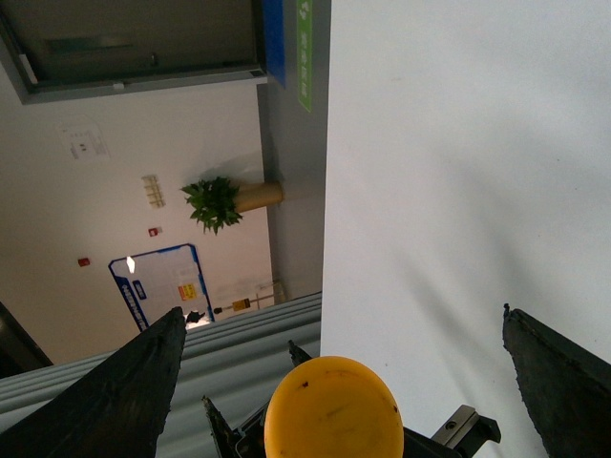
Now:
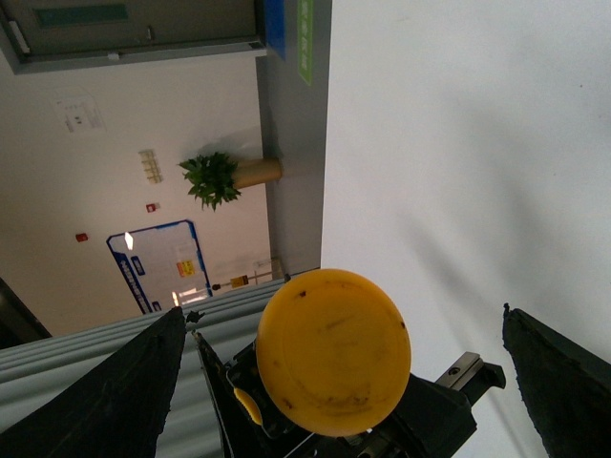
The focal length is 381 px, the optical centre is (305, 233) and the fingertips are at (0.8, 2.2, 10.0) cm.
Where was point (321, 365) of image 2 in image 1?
[322, 453]
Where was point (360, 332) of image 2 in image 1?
[357, 419]
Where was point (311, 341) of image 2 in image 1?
[313, 430]
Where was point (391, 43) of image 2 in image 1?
[386, 99]
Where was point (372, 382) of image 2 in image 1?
out of view
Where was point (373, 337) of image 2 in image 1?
[369, 423]
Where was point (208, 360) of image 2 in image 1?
[218, 427]
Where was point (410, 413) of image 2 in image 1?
out of view
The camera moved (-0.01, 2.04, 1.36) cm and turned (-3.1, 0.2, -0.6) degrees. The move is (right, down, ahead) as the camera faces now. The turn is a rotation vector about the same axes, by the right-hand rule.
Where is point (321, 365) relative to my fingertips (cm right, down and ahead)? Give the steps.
In image 1: (322, 453)
Lens distortion: small
Corrected for the turn = (322, 453) rotated by (3.1, -0.2, 0.6) degrees = (318, 426)
Disparity in y = 426 - 365 = 61 px
Pixels from centre = 426 - 233 = 193 px
Depth = (focal length * move down - pixels from centre * move ahead) / disparity = (381 * 2.04 - 193 * 1.36) / 61 = (777.24 - 262.48) / 61 = 514.76 / 61 = 8.4 cm
Right of the camera = (x - centre x) * depth / focal length = (321 - 305) * 8.4 / 381 = 0.4 cm
Down from the camera = (y - centre y) * depth / focal length = (365 - 233) * 8.4 / 381 = 2.9 cm
Offset = (right, down, depth) - fingertips = (0.4, 2.9, 8.4) - (0.8, 2.2, 10.0) = (-0.4, 0.7, -1.6) cm
Between the fingers? yes
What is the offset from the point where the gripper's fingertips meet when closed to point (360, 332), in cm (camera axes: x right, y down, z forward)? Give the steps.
In image 1: (357, 419)
Lens distortion: small
Corrected for the turn = (357, 419) rotated by (3.1, -0.2, 0.6) degrees = (353, 395)
Disparity in y = 395 - 332 = 63 px
Pixels from centre = 395 - 233 = 162 px
Depth = (focal length * move down - pixels from centre * move ahead) / disparity = (381 * 2.04 - 162 * 1.36) / 63 = (777.24 - 220.32) / 63 = 556.92 / 63 = 8.8 cm
Right of the camera = (x - centre x) * depth / focal length = (360 - 305) * 8.8 / 381 = 1.3 cm
Down from the camera = (y - centre y) * depth / focal length = (332 - 233) * 8.8 / 381 = 2.3 cm
Offset = (right, down, depth) - fingertips = (1.3, 2.3, 8.8) - (0.8, 2.2, 10.0) = (0.5, 0.1, -1.2) cm
Between the fingers? yes
